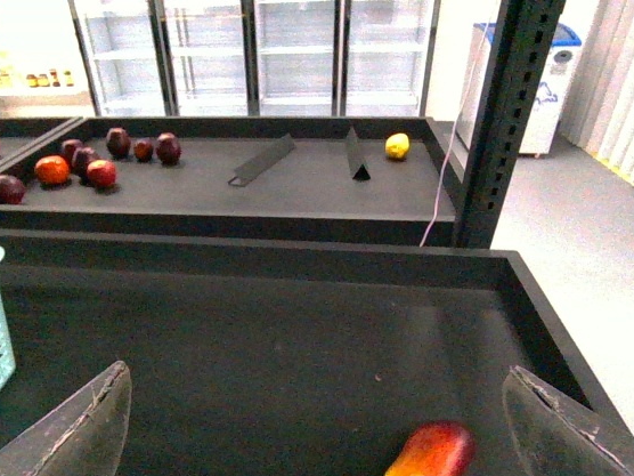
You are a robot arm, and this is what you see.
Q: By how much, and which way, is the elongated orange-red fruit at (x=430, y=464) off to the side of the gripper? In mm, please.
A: 145mm to the right
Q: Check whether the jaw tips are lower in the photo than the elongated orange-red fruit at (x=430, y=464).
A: no
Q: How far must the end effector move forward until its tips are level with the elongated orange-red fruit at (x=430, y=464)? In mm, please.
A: 228mm
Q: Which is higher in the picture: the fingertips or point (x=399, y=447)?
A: the fingertips
